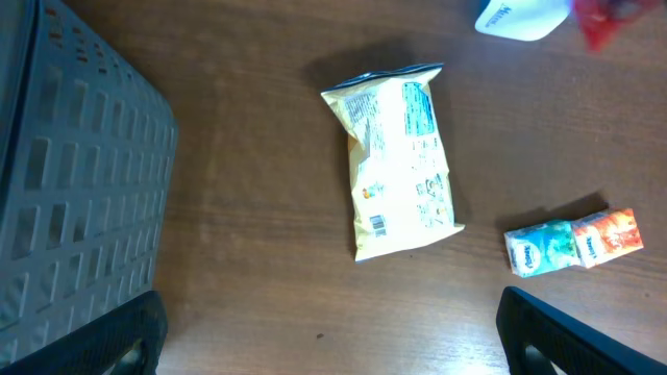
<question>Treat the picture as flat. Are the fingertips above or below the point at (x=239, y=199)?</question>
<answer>below</answer>
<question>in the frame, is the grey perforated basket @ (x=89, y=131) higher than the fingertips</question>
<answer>yes</answer>
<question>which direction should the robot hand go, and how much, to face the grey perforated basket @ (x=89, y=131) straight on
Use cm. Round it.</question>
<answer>16 left; 1 up</answer>
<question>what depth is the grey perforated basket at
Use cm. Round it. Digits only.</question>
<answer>21</answer>
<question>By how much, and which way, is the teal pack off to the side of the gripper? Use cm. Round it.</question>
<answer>24 right</answer>
